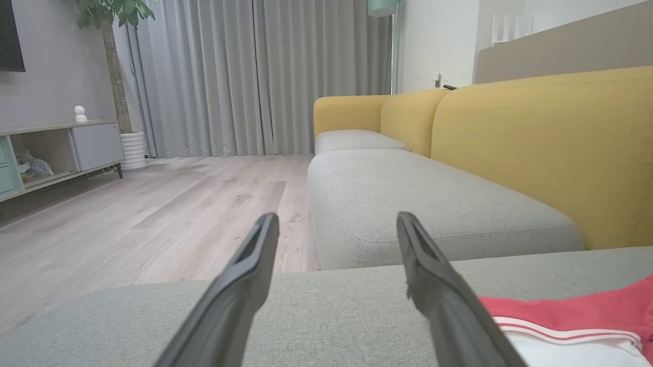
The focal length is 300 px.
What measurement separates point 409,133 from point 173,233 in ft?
4.792

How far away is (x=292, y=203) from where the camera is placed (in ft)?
5.926

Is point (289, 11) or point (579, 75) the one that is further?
point (289, 11)

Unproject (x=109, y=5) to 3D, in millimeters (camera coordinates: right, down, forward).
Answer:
(-1841, -1517, 2542)

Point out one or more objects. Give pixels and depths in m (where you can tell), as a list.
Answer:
- garment [627,343]
- low cabinet [14,161]: 1.586 m
- potted plant [105,3]: 2.512 m

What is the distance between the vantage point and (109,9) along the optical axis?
2.576m

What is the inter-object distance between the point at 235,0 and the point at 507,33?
2754mm

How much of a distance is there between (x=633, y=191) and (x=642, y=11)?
2.066 ft

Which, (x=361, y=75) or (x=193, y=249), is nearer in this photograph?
(x=193, y=249)

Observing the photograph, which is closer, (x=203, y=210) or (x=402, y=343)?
(x=402, y=343)

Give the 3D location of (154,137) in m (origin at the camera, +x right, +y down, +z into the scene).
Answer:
(-1.972, -0.528, 3.451)

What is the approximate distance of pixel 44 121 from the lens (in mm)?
2137

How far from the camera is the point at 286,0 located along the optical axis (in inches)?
126.78

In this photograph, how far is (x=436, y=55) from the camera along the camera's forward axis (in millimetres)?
2196

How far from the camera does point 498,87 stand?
1.074 meters

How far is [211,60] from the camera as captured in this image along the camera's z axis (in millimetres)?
3313

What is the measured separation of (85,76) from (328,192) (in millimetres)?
2826

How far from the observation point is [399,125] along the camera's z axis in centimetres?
211.5
